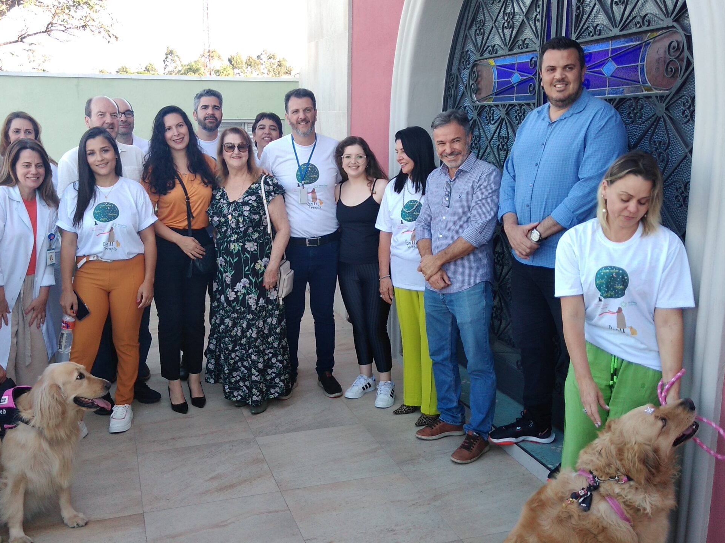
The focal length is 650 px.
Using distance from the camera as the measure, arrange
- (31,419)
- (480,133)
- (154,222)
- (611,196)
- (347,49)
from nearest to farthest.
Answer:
(611,196) < (31,419) < (154,222) < (480,133) < (347,49)

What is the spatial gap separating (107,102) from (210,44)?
37.1 meters

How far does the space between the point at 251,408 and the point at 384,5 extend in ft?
11.1

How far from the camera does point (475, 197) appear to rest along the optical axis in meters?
3.50

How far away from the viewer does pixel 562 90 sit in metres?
3.06

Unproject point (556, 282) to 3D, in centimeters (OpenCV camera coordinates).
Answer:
(77, 4, 262)

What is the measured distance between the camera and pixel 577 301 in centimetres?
259

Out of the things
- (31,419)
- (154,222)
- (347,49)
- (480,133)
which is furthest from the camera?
(347,49)

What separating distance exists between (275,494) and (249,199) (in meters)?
1.77

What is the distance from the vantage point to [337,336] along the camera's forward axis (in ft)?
19.6

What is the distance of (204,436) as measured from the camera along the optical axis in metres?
4.00

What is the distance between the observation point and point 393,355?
5.42 meters

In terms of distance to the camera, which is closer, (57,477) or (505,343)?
(57,477)

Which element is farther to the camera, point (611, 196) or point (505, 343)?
point (505, 343)

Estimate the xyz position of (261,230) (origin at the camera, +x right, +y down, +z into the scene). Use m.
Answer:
(-0.64, -0.26, 4.10)

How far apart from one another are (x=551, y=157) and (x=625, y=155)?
656 mm

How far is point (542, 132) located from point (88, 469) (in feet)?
9.89

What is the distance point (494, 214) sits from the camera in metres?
3.52

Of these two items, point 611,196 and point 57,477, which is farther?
point 57,477

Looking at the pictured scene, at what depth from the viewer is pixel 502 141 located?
14.7 ft

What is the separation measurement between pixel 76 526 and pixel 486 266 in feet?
8.01

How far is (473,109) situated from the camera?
4777 millimetres

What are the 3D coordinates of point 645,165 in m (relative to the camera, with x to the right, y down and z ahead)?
(1.02, -0.38, 2.40)
